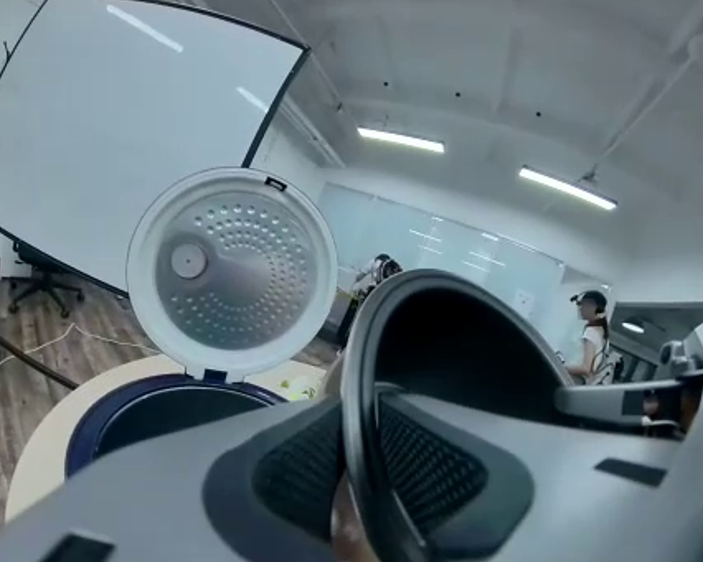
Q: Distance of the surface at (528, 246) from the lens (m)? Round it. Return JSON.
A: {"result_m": 3.35}
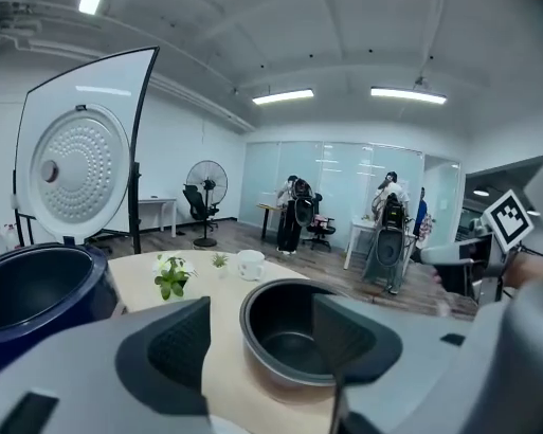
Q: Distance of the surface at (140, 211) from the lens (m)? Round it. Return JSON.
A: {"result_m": 2.39}
